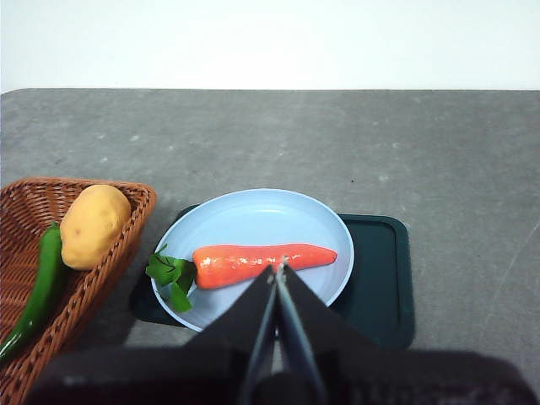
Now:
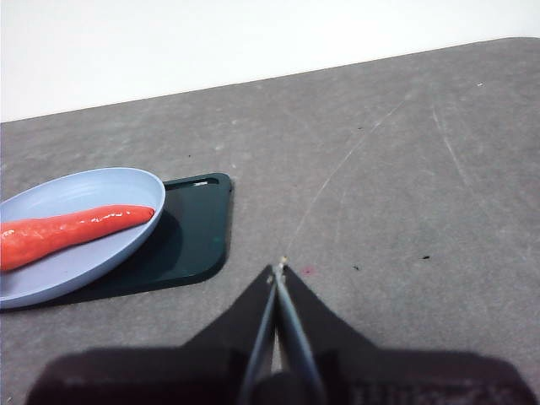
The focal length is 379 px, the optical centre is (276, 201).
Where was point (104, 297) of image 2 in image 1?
hidden
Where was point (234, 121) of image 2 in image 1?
[394, 145]
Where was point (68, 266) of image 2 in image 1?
hidden
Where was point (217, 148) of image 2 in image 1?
[381, 179]
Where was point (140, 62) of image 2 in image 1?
[299, 53]
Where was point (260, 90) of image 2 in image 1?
[419, 106]
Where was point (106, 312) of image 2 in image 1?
hidden
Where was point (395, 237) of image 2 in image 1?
out of view
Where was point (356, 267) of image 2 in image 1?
out of view
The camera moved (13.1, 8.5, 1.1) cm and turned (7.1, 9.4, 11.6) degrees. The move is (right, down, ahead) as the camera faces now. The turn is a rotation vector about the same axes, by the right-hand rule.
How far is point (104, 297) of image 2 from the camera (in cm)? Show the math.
Same point in image 1: hidden, so can't triangulate
Depth ≈ 30.5 cm
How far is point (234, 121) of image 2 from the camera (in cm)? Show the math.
Same point in image 1: (394, 145)
Lens distortion: small
Corrected for the turn = (394, 145) rotated by (-7.1, -9.4, -11.6) degrees = (320, 178)
Shift in x = 320 − 234 = 86 px
Pixels from centre = 320 − 276 = 44 px
Depth = (focal length × move right − pixels from centre × move ahead) / shift = (379 × 13.1 − 44 × 1.1) / 86 = (4964.9 − 48.4) / 86 = 4916.5 / 86 = 57.2 cm
